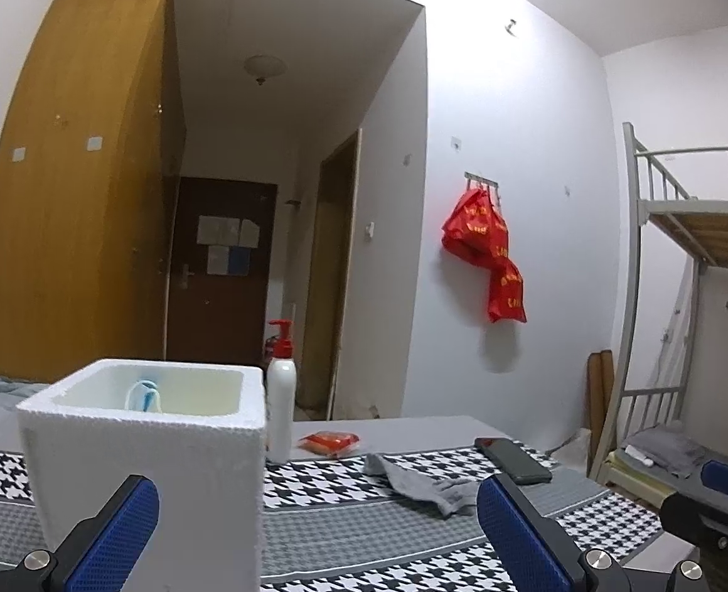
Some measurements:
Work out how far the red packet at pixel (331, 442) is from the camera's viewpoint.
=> 0.545 meters
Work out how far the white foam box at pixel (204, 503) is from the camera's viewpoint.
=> 0.200 meters
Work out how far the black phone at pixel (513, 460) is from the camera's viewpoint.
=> 0.557 meters
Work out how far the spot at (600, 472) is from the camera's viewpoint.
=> 1.277 meters
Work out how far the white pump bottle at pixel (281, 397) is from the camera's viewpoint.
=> 0.491 meters
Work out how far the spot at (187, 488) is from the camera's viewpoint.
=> 0.197 meters
